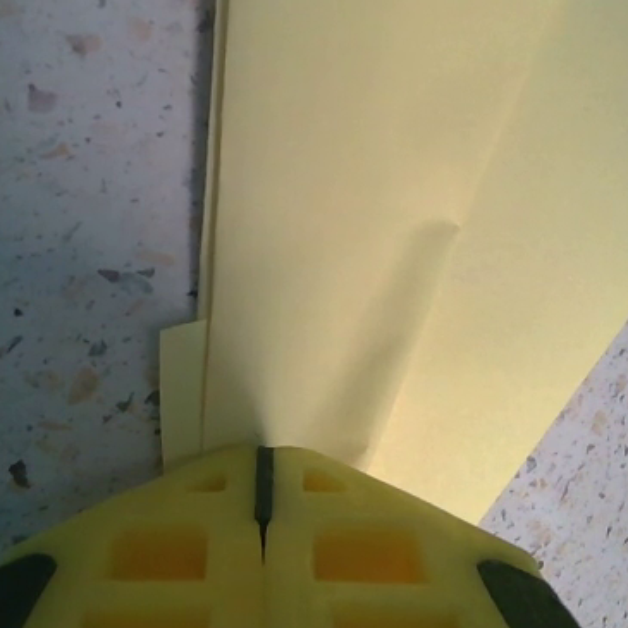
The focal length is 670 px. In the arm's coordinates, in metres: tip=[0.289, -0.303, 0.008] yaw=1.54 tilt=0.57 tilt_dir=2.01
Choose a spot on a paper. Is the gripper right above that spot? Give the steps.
Paper: at (458, 43)
Going straight down, the gripper lands at: (257, 479)
Gap right in the image ≈ 0.032 m
Gap up in the image ≈ 0.060 m
Image right, in the arm's axes = (cos(yaw), sin(yaw)) = (cos(1.54), sin(1.54)) = (0.031, 1.000)
Image up, in the arm's axes = (-sin(yaw), cos(yaw)) = (-1.000, 0.031)
Move = gap right × image right + gap up × image up = 0.032 × (0.031, 1.000) + 0.060 × (-1.000, 0.031) = (-0.059, 0.034) m
Goal = tip + move = (0.289, -0.303) + (-0.059, 0.034) = (0.230, -0.269) m
Distance to move = √((-0.059)² + 0.034²) = 0.068 m
Lined up (within 0.02 m)? 0.068 ≥ 0.02, so no
